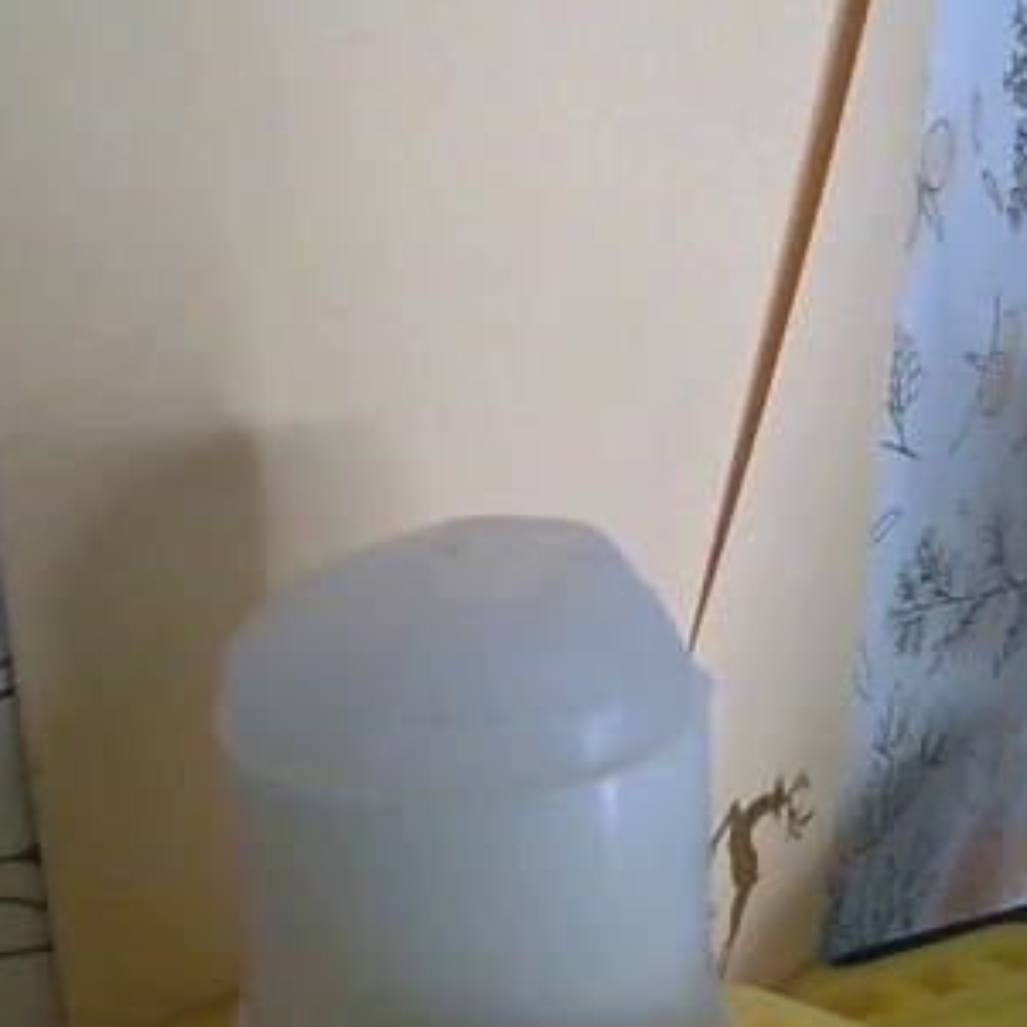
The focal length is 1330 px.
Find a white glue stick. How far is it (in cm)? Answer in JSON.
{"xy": [462, 714], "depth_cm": 5.3}
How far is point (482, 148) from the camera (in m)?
0.090
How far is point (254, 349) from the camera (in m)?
0.079
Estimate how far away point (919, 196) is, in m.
0.150
